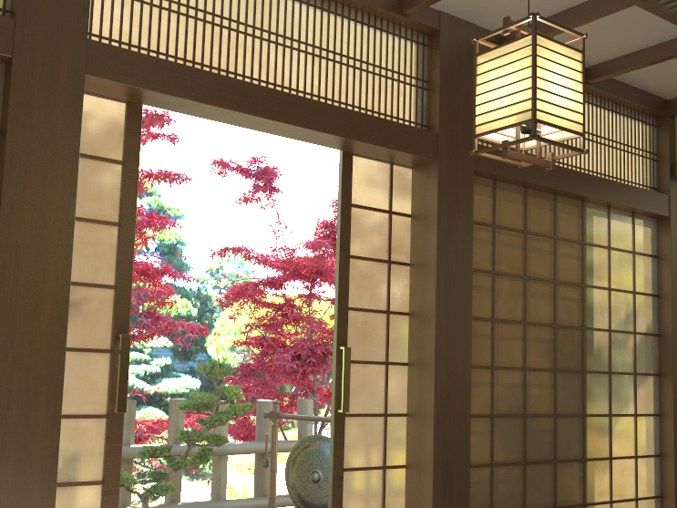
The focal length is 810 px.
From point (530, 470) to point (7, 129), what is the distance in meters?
3.13

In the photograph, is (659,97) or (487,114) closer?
(487,114)

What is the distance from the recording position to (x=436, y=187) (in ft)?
13.1

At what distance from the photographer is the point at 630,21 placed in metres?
4.21

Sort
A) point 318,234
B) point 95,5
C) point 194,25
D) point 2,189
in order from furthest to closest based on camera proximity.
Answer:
point 318,234
point 194,25
point 95,5
point 2,189

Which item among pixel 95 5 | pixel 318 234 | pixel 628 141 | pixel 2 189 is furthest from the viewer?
pixel 318 234

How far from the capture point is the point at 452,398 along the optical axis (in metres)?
3.92

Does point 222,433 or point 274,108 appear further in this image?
point 222,433

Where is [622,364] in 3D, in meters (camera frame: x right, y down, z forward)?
(1.72, 0.67, 4.95)

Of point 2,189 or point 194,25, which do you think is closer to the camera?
point 2,189

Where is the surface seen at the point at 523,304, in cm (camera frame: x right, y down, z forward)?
(101, 27, 444)

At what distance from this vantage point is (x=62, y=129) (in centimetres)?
287

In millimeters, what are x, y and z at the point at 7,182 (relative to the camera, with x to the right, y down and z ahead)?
(-1133, -244, 2731)

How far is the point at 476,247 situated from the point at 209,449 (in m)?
2.46

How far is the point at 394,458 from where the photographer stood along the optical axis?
393 cm

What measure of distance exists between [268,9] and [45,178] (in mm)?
1333

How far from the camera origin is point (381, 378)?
3925 millimetres

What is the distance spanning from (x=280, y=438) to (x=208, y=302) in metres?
1.96

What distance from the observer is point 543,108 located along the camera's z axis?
222 cm

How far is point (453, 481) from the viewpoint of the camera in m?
3.87

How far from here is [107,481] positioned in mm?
3035

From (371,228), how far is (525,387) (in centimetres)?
126

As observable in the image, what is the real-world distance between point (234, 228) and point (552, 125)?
8.33m
